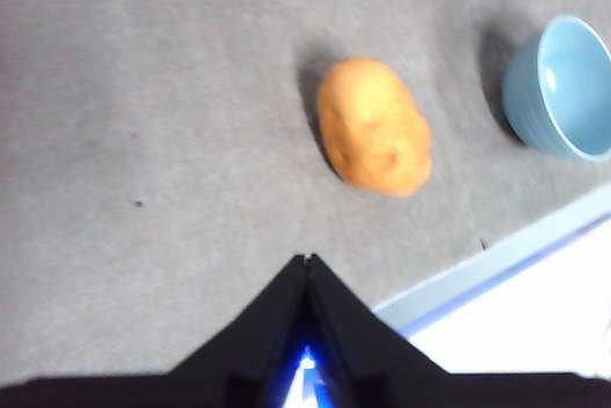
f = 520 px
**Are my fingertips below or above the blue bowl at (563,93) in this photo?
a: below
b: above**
a

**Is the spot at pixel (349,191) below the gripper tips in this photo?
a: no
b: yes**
a

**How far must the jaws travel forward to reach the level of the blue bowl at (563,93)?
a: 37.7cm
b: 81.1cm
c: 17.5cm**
a

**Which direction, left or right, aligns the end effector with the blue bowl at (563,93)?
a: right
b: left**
a

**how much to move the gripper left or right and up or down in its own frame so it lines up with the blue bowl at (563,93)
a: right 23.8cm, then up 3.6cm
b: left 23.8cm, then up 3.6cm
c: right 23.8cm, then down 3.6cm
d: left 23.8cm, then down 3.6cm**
c

